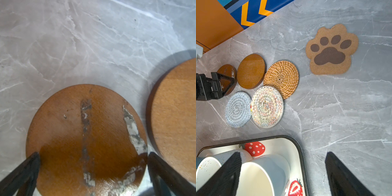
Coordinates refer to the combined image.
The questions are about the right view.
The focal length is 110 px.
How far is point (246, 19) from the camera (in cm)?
41.7
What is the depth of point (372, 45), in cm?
23.7
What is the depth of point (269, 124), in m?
0.289
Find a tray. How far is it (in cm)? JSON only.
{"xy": [281, 147], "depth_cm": 26.4}
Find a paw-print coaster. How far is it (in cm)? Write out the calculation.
Pixel: (331, 50)
Endpoints: (331, 27), (332, 74)
Apparent size = √((332 − 331)² + (74 − 27)²) = 47 px
Physical size ≈ 11.5 cm
Depth = focal length × physical size / apparent size = 110 × 11.5 / 47 = 26.9 cm
